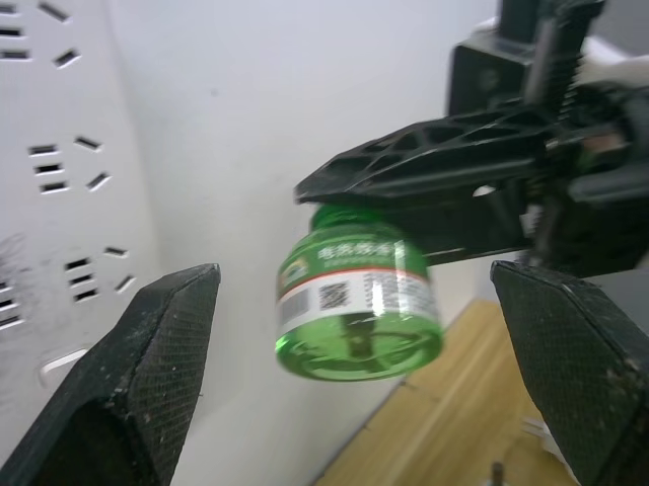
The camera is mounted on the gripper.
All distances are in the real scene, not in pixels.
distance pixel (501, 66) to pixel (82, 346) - 19.9 centimetres
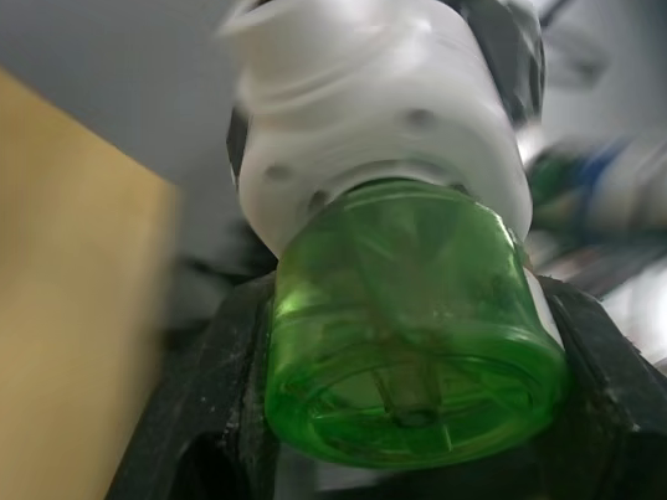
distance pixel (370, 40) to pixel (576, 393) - 6.3 centimetres
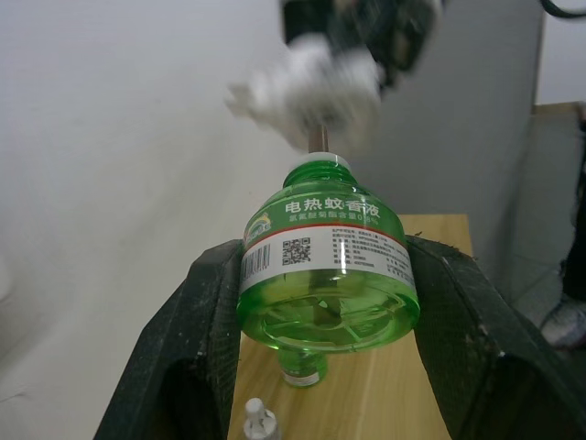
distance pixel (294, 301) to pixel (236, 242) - 2.6 centimetres
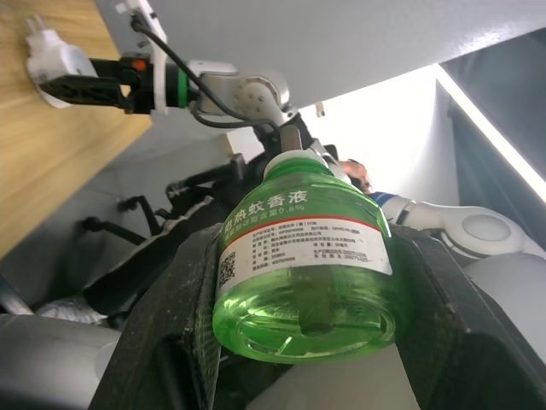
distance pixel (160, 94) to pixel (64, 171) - 14.4 centimetres
